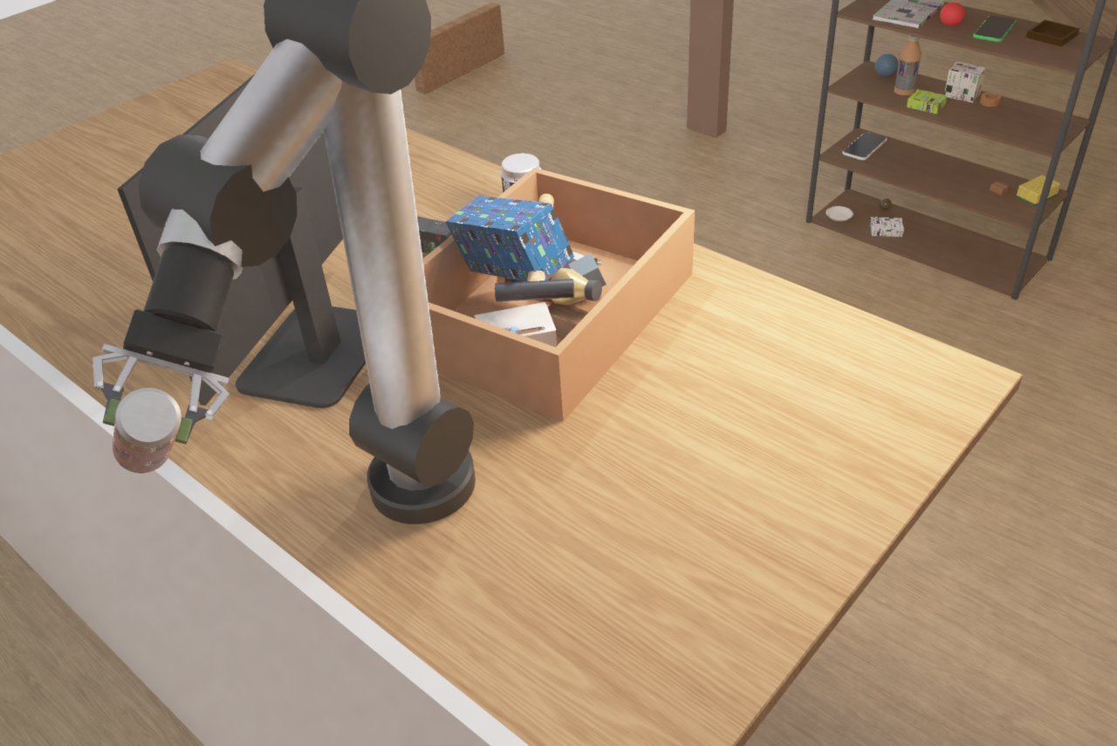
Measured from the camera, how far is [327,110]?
96.4 cm

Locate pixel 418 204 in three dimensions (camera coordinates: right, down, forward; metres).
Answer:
(-0.258, -0.310, 1.876)

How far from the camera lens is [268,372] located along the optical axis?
1.516 meters

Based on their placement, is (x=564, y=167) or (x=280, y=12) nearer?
(x=280, y=12)

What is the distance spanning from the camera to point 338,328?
158.9cm

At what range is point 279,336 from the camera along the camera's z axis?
1.581 m

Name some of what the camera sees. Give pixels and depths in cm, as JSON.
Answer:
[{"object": "can", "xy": [145, 430], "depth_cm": 87.5}]

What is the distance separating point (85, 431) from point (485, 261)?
23.74 inches

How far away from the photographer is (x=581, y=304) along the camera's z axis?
1612mm

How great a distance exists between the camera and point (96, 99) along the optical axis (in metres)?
4.333

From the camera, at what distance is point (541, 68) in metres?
4.317

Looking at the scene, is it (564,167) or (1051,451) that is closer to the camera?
(1051,451)

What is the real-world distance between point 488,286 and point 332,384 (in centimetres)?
31.9

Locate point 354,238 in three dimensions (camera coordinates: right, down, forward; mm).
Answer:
(-212, -140, 1058)

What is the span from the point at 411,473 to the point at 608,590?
0.893ft

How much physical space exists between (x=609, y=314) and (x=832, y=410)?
0.335 m

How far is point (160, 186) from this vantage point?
3.257ft
